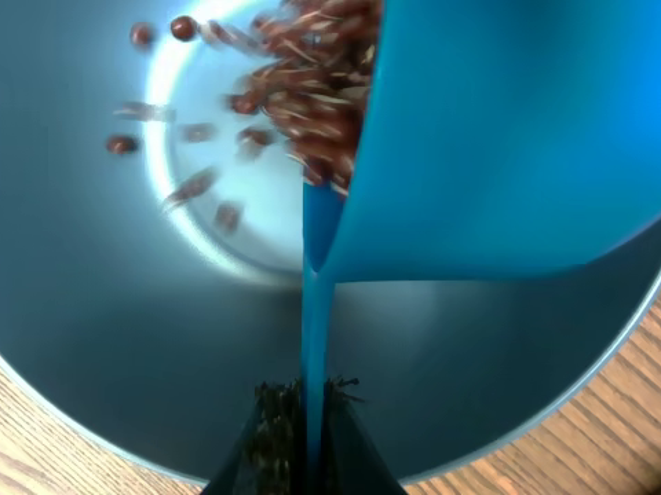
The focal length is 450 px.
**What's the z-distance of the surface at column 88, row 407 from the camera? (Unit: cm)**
11.1 cm.

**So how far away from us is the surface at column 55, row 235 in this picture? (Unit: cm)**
14.0 cm.

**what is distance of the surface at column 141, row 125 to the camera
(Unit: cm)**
17.1 cm.

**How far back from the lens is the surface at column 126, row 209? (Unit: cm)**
16.6 cm.

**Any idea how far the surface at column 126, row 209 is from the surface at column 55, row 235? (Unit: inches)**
1.2 in.

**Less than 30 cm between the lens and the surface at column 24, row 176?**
Yes.

